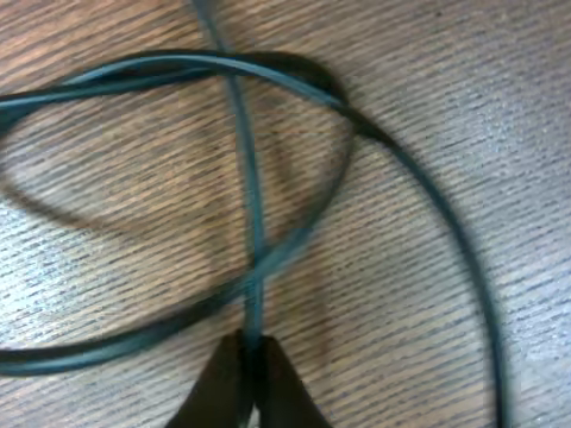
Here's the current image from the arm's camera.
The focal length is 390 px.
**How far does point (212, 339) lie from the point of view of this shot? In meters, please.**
Roughly 0.097 m.

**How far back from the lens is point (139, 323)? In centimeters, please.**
Roughly 9.5 cm.

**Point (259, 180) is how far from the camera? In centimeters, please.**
Roughly 9.5 cm.

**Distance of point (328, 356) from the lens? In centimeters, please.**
Roughly 10.2 cm.

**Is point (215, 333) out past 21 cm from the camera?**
Nope.

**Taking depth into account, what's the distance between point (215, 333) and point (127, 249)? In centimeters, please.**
Roughly 3.1 cm.

